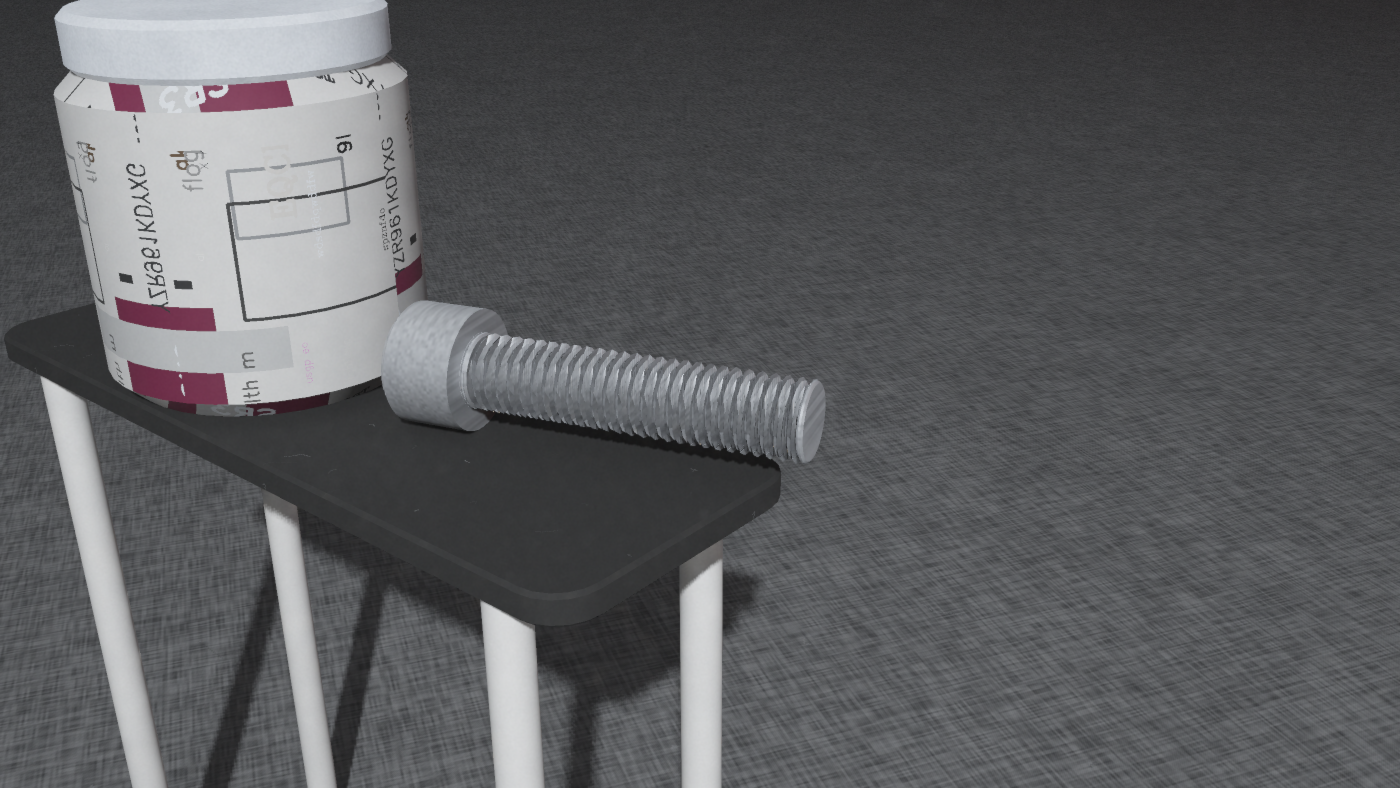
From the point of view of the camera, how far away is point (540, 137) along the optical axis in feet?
5.579

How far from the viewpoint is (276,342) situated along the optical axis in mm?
323

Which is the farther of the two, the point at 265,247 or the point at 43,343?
the point at 43,343

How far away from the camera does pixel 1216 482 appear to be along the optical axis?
0.792 m

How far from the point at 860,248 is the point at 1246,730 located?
2.408 ft

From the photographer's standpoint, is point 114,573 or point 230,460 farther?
point 114,573

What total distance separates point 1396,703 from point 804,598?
11.01 inches

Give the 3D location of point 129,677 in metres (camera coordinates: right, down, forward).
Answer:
(-0.190, 0.094, 0.428)

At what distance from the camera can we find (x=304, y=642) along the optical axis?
48.3 centimetres

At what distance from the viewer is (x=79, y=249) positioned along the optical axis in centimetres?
124.4

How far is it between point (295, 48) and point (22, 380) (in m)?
0.760

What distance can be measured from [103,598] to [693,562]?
0.212m

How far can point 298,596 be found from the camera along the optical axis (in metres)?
0.475

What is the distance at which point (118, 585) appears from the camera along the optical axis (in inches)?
16.39

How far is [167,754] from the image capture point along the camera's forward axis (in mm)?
559

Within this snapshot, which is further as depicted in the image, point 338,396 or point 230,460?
point 338,396

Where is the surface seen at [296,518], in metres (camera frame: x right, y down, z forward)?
(-0.146, 0.045, 0.466)
